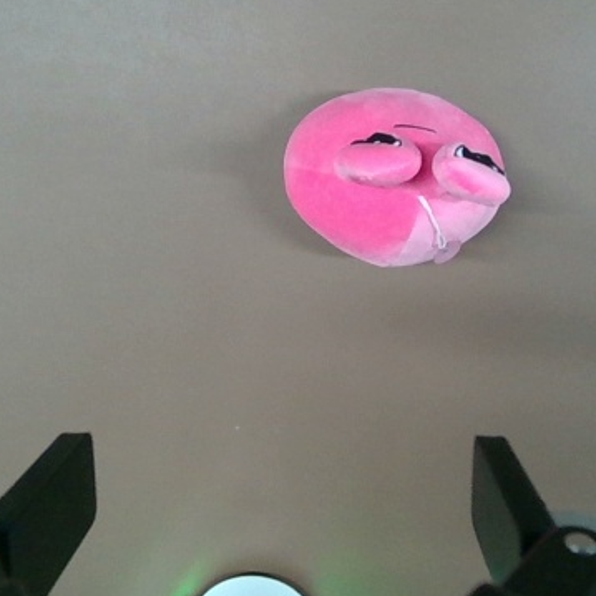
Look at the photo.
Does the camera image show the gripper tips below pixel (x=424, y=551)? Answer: No
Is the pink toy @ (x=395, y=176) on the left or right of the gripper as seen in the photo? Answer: Right
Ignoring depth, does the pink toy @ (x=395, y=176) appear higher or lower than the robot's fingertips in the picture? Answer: Higher
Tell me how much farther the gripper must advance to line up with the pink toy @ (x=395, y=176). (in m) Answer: 0.286 m
